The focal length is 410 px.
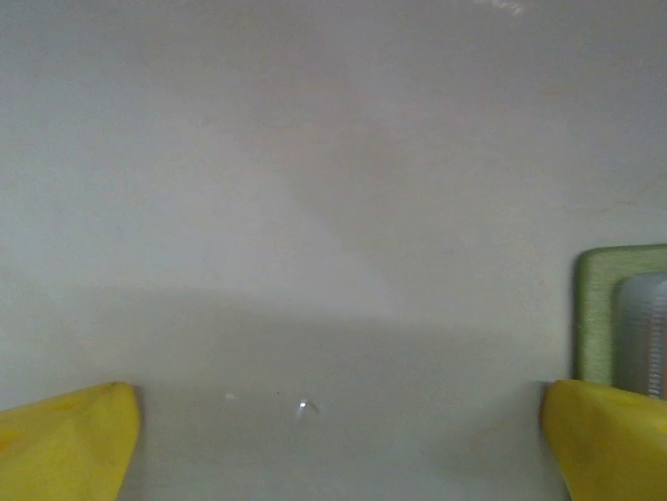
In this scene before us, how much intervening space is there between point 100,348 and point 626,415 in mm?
110

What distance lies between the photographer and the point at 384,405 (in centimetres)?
9.6

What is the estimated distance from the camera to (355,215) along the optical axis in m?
0.09

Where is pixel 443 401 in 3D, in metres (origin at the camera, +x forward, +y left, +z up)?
(0.095, -0.026, -0.035)

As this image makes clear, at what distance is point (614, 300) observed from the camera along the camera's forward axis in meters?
0.09

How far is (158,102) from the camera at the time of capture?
8.9 cm

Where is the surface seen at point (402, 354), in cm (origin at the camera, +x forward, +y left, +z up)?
(9.4, -1.6, -2.4)

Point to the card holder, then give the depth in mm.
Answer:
(594,313), 92 mm

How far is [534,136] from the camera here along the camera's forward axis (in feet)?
0.29

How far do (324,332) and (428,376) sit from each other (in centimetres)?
2.6

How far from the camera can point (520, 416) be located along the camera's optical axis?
95 millimetres

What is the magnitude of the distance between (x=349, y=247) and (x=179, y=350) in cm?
4.6

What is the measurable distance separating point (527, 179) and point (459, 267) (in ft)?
0.08

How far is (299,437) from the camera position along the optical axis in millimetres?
97

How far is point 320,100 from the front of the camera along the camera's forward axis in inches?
3.47
